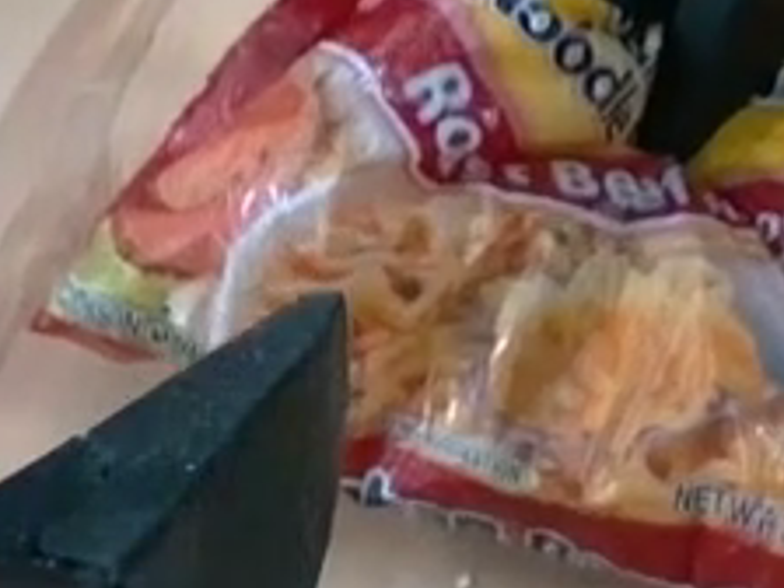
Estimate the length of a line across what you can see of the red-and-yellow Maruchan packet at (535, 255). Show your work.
Physical size ≈ 8.2 cm
Edges: (459, 524), (605, 9)
Size in the image = √((605 - 459)² + (524 - 9)²) = 535 px
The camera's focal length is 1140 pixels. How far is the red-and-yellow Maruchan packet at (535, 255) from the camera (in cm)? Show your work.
Distance from the camera = focal length · physical size / size in the image = 1140 · 8.2 / 535 = 17.5 cm
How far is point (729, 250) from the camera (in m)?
0.17
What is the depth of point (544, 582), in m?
0.17
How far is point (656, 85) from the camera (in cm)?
18.6
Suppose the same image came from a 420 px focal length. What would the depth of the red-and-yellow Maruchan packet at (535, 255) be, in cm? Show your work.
Distance from the camera = focal length · physical size / size in the image = 420 · 8.2 / 535 = 6.4 cm
